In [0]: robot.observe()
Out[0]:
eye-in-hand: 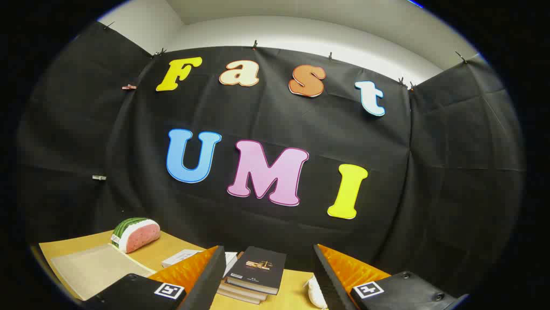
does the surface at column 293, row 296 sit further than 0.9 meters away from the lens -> no
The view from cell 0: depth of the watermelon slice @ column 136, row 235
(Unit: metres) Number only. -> 0.470
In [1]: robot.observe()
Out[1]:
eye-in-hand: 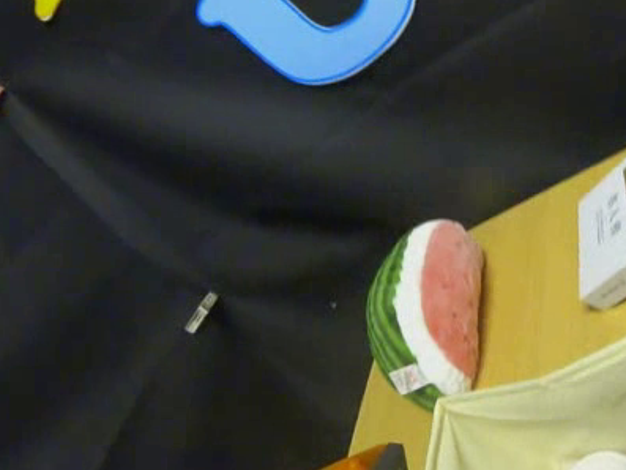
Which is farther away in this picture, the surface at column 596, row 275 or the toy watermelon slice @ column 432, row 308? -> toy watermelon slice @ column 432, row 308
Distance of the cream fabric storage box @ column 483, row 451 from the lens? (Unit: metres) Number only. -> 0.309
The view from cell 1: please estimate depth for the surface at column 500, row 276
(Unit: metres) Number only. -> 0.653
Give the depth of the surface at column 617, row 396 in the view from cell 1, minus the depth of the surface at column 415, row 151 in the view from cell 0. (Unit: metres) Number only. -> -0.581
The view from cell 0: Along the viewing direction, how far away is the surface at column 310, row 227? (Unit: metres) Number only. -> 0.780
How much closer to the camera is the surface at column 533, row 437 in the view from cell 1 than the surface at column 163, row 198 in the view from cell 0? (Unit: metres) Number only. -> 0.495
